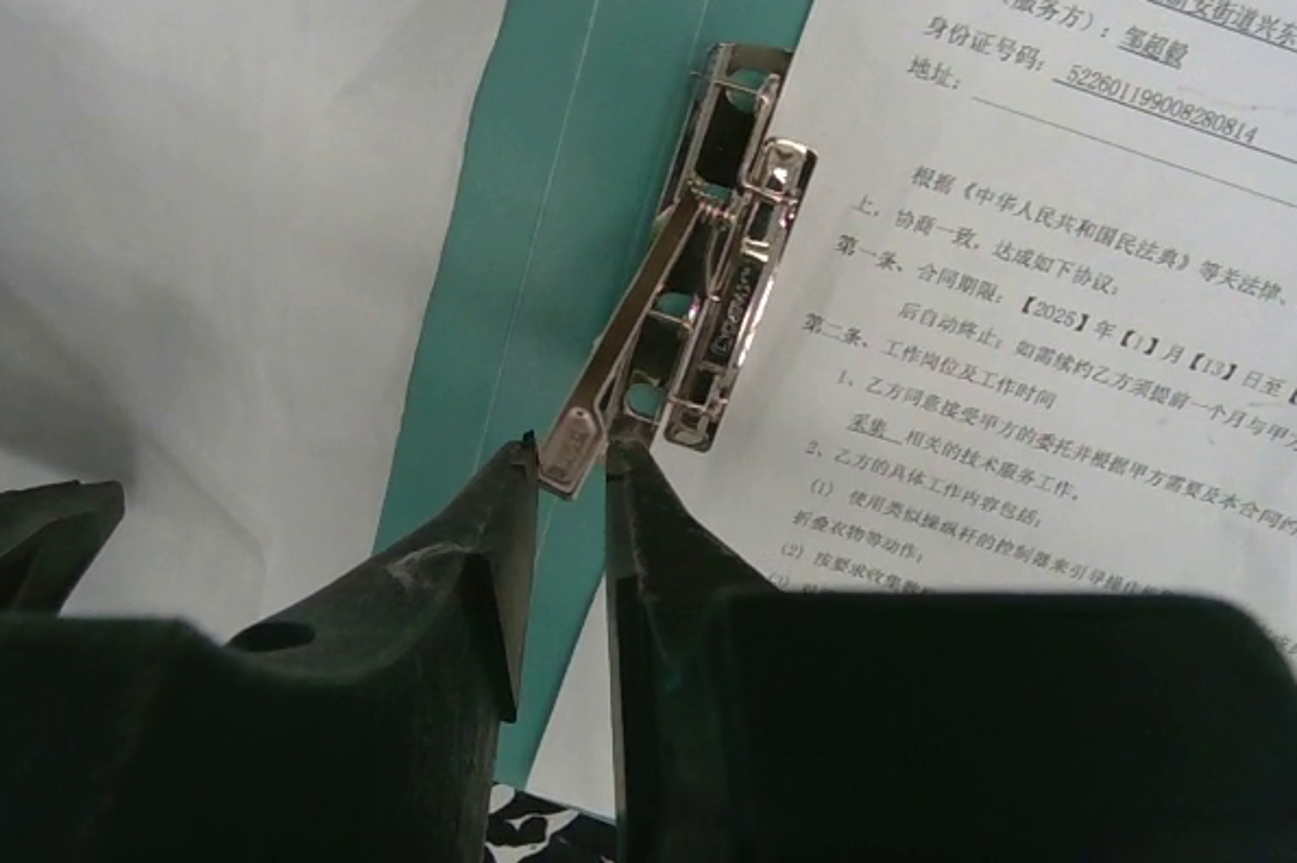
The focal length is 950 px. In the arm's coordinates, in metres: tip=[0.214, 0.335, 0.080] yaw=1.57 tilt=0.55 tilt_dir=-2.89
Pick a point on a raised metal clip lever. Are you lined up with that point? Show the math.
Raised metal clip lever: at (659, 321)
Where the gripper would land: (592, 396)
Offset right in the picture ~ 0.010 m
Offset up in the picture ~ 0.008 m
Picture right, in the arm's axes = (cos(yaw), sin(yaw)) = (cos(1.57), sin(1.57)) = (0.001, 1.000)
Picture up, in the arm's axes = (-sin(yaw), cos(yaw)) = (-1.000, 0.001)
Move = offset right * picture right + offset up * picture up = 0.010 * (0.001, 1.000) + 0.008 * (-1.000, 0.001) = (-0.008, 0.010) m
Goal = tip + move = (0.214, 0.335) + (-0.008, 0.010) = (0.206, 0.345) m
Distance to move = sqrt((-0.008)**2 + 0.010**2) = 0.013 m
Lined up (within 0.02 m)? 0.013 < 0.02, so yes
